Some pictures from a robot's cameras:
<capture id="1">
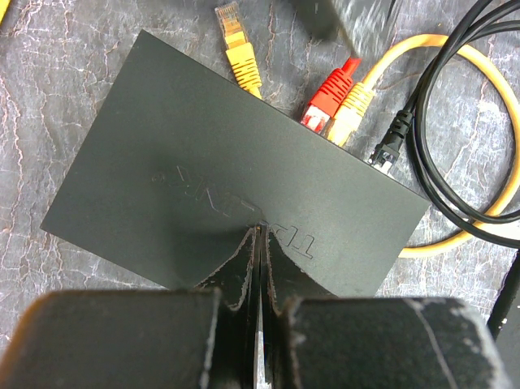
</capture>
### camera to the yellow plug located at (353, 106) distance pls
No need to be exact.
It's roughly 16 centimeters from the lens.

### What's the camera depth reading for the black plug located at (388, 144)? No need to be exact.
I'd say 16 centimeters.

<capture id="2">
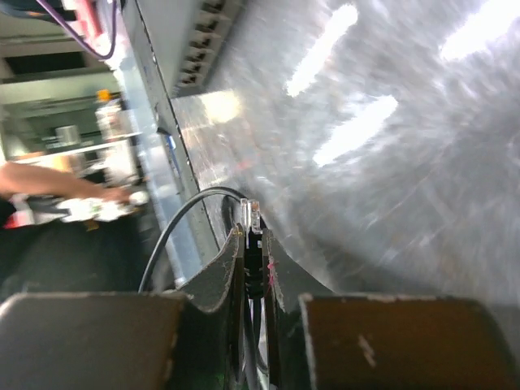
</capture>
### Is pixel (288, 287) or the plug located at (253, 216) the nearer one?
The closer one is pixel (288, 287).

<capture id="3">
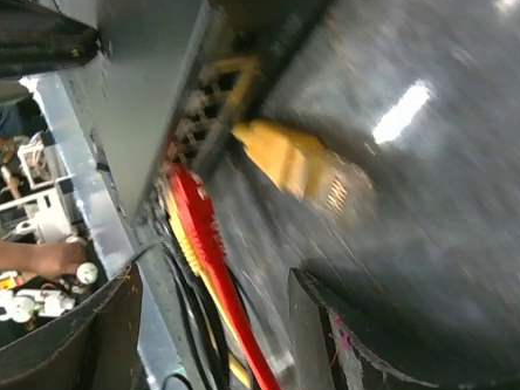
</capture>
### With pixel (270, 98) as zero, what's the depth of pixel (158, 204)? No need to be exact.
by 5 centimeters

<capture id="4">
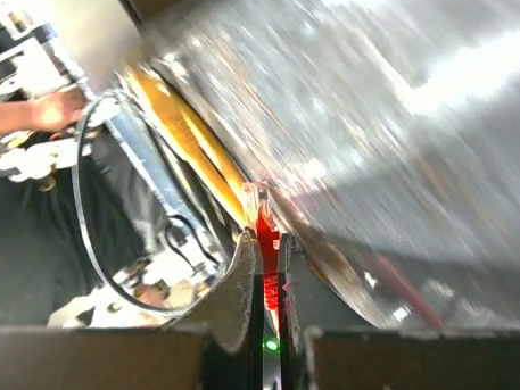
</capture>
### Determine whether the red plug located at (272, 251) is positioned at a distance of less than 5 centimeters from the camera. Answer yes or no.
No

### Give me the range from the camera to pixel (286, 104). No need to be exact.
It's about 10 centimeters away.

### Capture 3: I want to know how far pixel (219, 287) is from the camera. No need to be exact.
Its depth is about 15 centimeters.

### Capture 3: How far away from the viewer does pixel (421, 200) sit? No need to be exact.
It's 9 centimeters away.

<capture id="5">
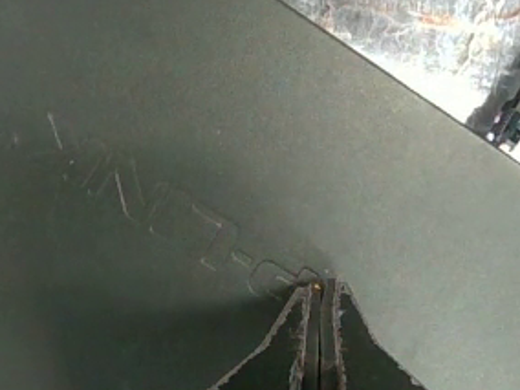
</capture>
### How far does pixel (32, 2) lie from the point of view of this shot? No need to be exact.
It's roughly 15 centimeters from the lens.

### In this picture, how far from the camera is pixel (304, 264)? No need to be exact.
Roughly 15 centimeters from the viewpoint.

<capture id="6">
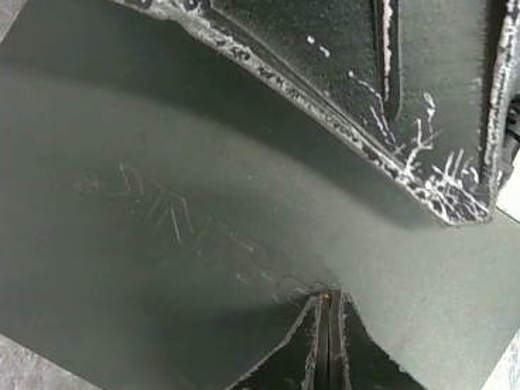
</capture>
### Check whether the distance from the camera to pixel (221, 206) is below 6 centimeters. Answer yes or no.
No

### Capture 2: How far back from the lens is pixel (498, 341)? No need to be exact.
3 centimeters from the camera.

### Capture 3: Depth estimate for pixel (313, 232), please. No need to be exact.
14 centimeters or so.

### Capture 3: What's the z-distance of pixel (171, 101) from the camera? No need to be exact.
11 centimeters from the camera.

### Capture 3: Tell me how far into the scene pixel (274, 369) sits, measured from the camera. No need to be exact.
I'd estimate 21 centimeters.

